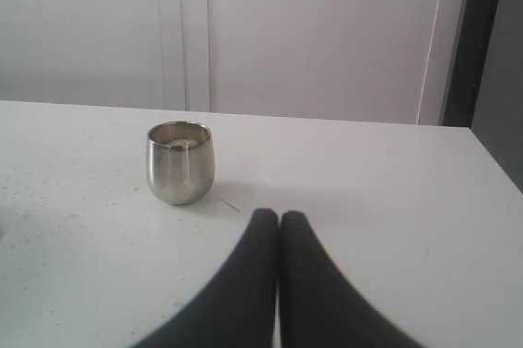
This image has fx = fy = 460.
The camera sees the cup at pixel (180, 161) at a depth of 493 mm.
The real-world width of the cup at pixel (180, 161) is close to 75 mm.
